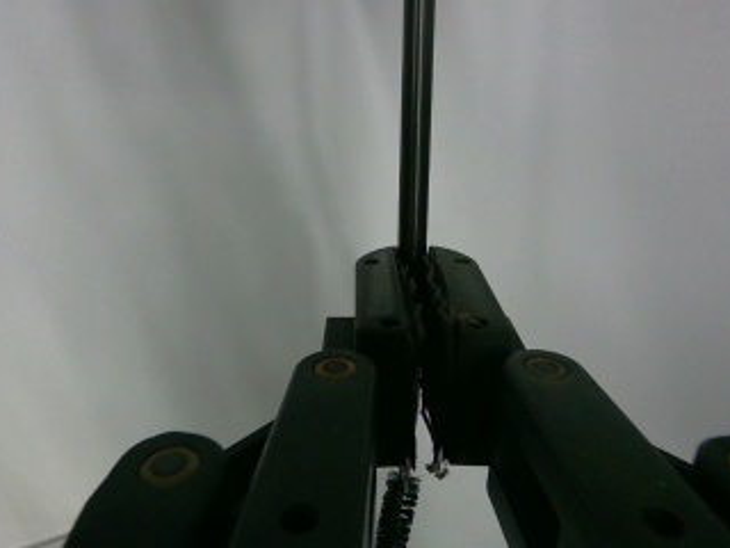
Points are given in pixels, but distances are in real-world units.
**How long would a straight line from the point at (44, 437) to the point at (42, 375) be?**
I get 0.029m.

**Distance, the point at (67, 387) to the point at (206, 26)?**
Best guess: 0.152m.

**distance camera the point at (110, 295)**
0.192m from the camera.

**How far does the camera sit from the point at (206, 26)?**
Its depth is about 0.168m.

**Estimate the camera's range to the point at (42, 375).**
About 0.202m.

